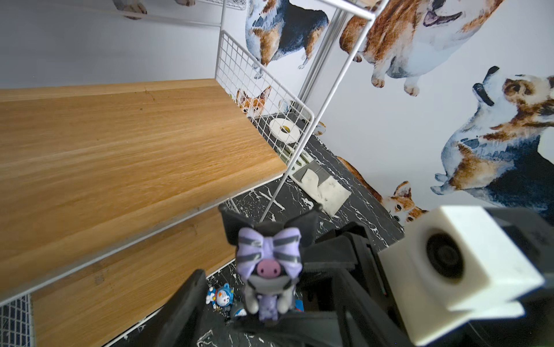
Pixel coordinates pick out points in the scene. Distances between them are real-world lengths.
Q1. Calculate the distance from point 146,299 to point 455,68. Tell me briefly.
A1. Looks like 80.2 cm.

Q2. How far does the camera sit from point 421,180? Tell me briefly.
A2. Maybe 59.7 cm.

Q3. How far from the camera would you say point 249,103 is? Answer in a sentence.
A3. It's roughly 67.3 cm from the lens.

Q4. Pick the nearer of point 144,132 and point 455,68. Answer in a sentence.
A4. That's point 144,132.

